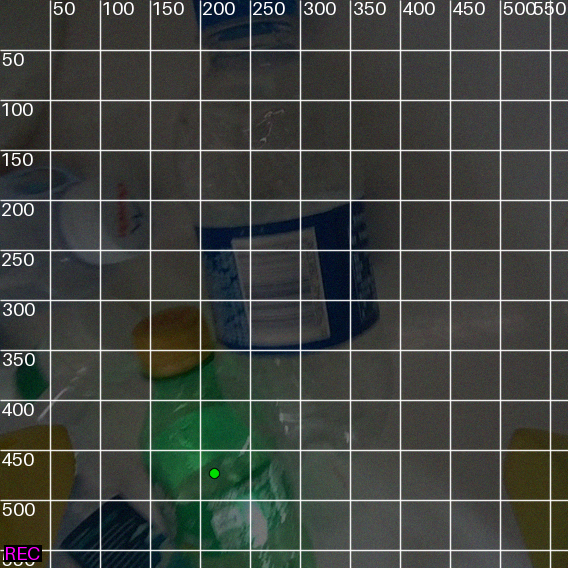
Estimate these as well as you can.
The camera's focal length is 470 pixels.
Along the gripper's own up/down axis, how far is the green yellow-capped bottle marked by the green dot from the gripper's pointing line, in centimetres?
Roughly 7.2 centimeters down.
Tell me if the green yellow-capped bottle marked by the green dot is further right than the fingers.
No.
